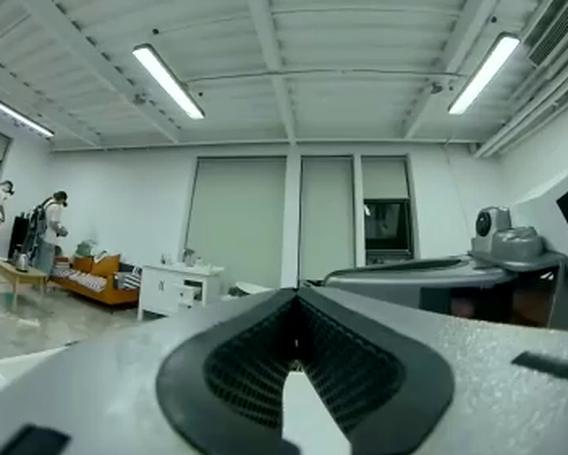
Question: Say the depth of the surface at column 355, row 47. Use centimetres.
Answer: The depth of the surface at column 355, row 47 is 182.0 cm.

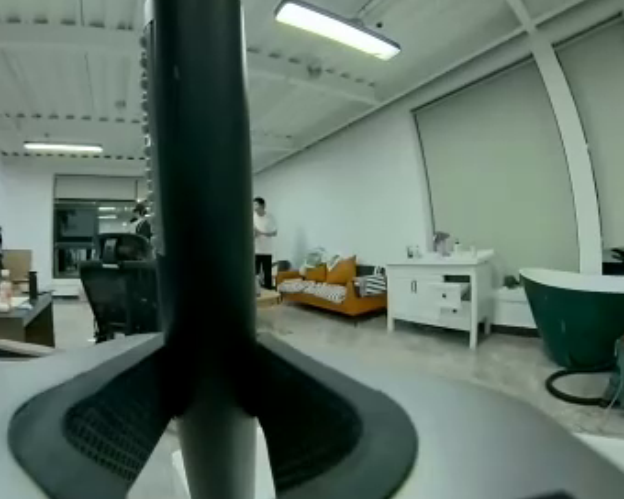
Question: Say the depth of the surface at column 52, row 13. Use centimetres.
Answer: The depth of the surface at column 52, row 13 is 98.3 cm.

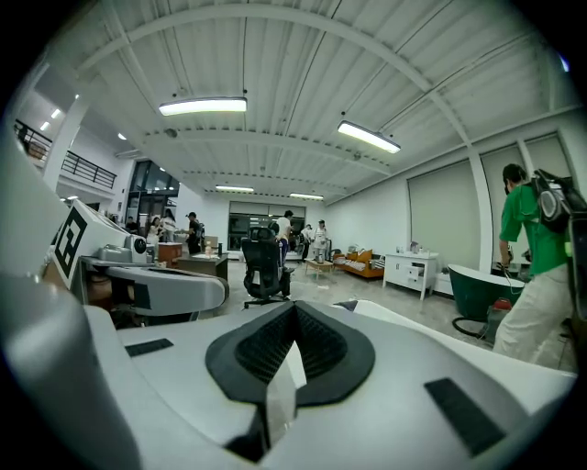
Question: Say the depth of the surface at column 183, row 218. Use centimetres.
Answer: The depth of the surface at column 183, row 218 is 485.9 cm.

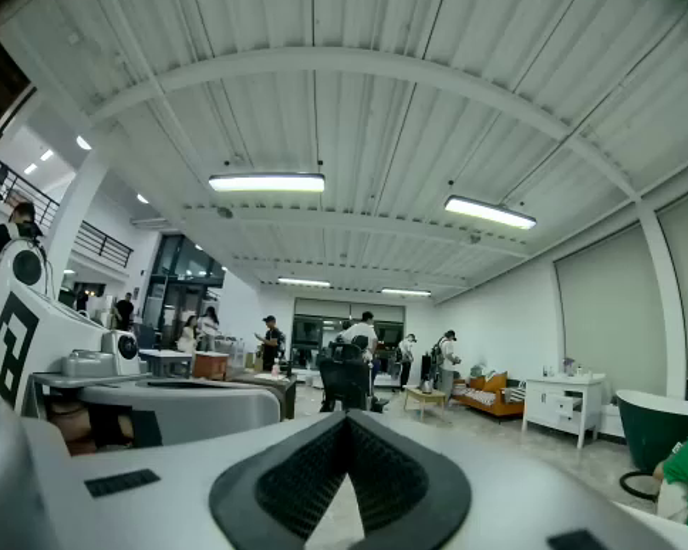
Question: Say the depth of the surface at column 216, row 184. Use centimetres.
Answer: The depth of the surface at column 216, row 184 is 202.1 cm.

